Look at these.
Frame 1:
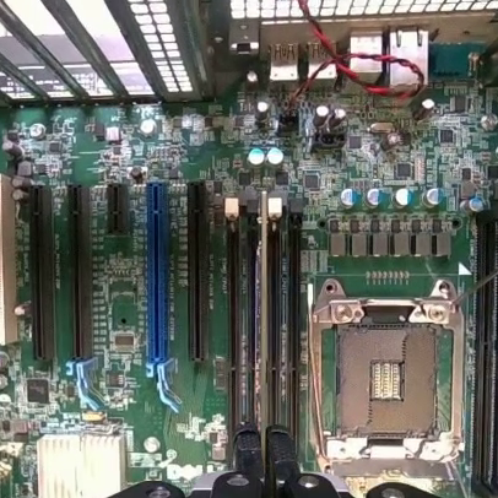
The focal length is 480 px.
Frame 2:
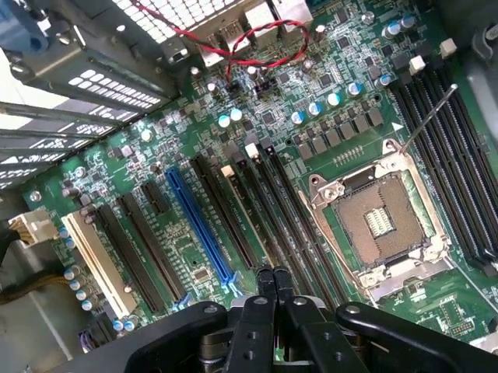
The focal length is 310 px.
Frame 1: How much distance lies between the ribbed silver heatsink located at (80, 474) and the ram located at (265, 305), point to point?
12.9 cm
